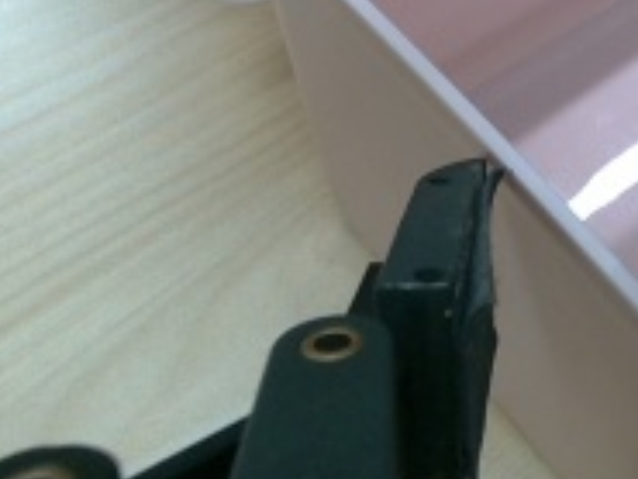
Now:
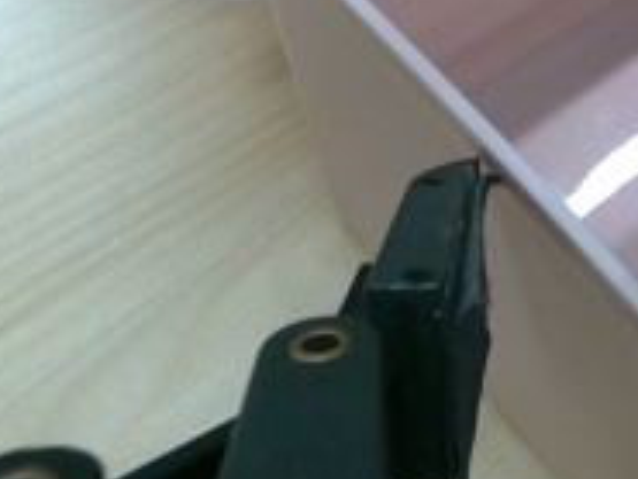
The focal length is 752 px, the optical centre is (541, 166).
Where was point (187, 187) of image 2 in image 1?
[192, 187]
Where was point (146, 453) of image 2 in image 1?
[154, 449]
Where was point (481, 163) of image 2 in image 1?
[487, 163]
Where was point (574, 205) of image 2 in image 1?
[576, 207]
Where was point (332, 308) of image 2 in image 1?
[341, 307]
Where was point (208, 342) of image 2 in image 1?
[212, 340]
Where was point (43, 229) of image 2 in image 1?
[49, 227]
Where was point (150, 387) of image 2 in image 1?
[154, 383]
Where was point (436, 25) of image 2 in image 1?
[437, 28]
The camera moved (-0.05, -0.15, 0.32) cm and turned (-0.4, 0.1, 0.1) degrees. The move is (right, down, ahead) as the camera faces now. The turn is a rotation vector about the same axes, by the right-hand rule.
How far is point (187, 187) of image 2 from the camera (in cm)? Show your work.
Same point in image 1: (192, 187)
Lens distortion: small
Without the rotation = (192, 187) rotated by (0.4, -0.1, -0.1) degrees = (190, 182)
Disparity in y = 182 - 187 = -5 px, too small to triangulate
Estimated depth ≈ 23.0 cm
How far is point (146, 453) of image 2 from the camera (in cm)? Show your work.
Same point in image 1: (154, 449)
Lens distortion: small
Without the rotation = (154, 449) rotated by (0.4, -0.1, -0.1) degrees = (154, 444)
Disparity in y = 444 - 453 = -9 px, too small to triangulate
Estimated depth ≈ 19.0 cm
